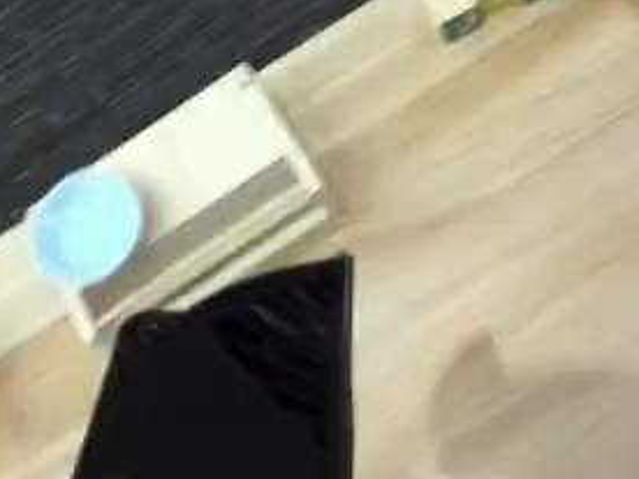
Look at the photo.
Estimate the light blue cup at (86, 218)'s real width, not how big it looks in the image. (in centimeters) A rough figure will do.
8 centimeters
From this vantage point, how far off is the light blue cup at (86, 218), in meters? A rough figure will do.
0.55 meters
